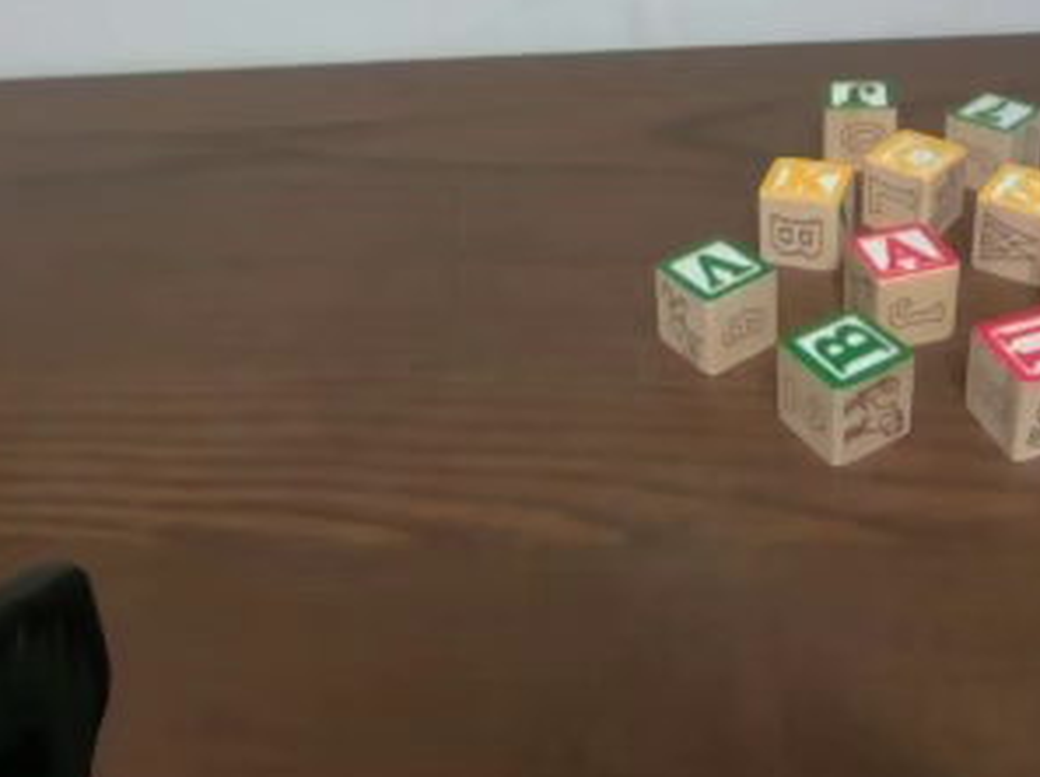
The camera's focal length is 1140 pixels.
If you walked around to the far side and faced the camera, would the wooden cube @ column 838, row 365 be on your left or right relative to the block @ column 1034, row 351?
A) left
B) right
B
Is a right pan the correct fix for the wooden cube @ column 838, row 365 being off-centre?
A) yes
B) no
A
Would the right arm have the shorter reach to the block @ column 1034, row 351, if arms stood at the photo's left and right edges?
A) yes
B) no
A
